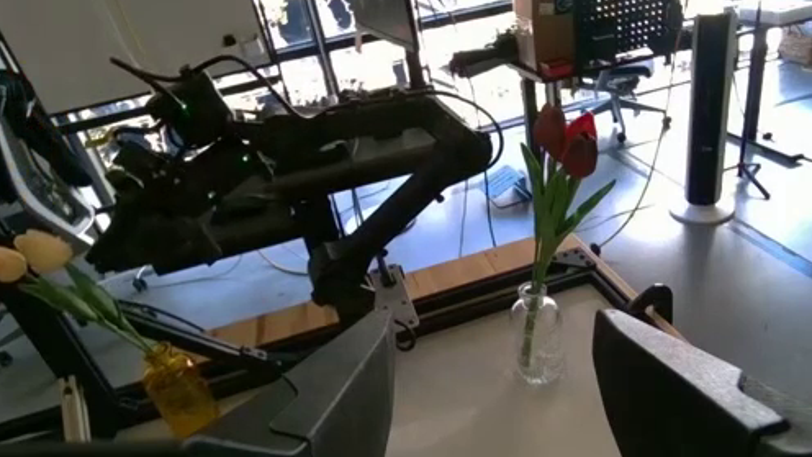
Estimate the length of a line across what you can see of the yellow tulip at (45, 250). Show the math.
Physical size ≈ 4.8 cm
Edges: (29, 229), (59, 268)
Size in pixels = sqrt((59 - 29)^2 + (268 - 229)^2) = 49 px
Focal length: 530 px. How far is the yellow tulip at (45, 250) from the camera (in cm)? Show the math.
Distance from the camera = focal length * physical size / size in pixels = 530 * 4.8 / 49 = 51.9 cm
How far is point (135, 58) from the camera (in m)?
2.802
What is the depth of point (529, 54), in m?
2.437
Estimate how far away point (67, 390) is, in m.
0.679
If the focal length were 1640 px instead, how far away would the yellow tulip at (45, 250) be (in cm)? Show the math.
Distance from the camera = focal length * physical size / size in pixels = 1640 * 4.8 / 49 = 160.7 cm
